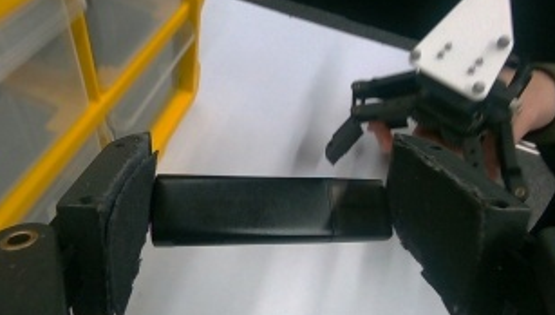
Where in the image do you see the black bar, and how far from the camera (in millimeters)? -> (268, 210), 88mm
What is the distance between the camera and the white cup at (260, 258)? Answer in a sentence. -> I can't see the white cup here.
Estimate the distance that separates the point at (244, 102) and the point at (470, 80). Answer in a sentence. -> They're about 219mm apart.
